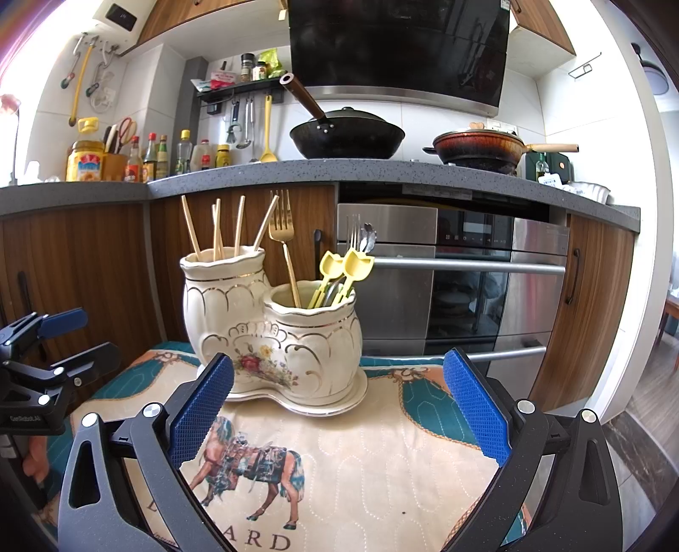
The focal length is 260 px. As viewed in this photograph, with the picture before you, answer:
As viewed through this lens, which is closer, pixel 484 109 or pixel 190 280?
pixel 190 280

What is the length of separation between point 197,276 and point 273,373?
105 mm

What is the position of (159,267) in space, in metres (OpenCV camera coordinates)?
(-0.451, -0.033, 0.540)

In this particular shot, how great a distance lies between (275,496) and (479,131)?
863mm

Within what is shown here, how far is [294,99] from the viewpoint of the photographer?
3.018 ft

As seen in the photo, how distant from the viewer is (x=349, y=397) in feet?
0.743

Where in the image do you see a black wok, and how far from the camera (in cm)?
(346,133), 61.6 cm

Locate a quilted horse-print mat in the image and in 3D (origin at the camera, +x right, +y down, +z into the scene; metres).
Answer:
[361,459], at (0.017, 0.145, 0.176)

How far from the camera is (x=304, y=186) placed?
0.483m

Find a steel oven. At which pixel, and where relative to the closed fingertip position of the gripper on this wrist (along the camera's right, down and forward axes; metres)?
(467,288), offset (0.275, -0.018, 0.391)

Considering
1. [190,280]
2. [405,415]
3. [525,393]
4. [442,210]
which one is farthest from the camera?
[525,393]

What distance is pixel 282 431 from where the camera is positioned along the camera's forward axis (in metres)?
0.206

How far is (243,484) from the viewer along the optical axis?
0.471 feet

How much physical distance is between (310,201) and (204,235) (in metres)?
0.249

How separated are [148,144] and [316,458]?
3.395 ft

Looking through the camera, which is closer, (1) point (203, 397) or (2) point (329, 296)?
(1) point (203, 397)

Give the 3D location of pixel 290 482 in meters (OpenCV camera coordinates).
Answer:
(-0.038, 0.152, 0.151)

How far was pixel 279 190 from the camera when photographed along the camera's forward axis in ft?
1.593

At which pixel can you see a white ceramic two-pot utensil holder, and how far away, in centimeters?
[272,331], 20.4 centimeters

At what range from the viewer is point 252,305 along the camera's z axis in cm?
21.1

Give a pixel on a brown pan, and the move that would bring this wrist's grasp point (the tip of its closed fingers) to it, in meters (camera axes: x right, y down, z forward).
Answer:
[478, 150], offset (0.402, -0.414, 0.489)

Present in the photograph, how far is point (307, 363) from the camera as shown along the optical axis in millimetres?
195

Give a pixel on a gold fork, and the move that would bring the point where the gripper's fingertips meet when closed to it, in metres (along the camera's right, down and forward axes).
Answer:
[283,237], offset (-0.061, -0.082, 0.144)
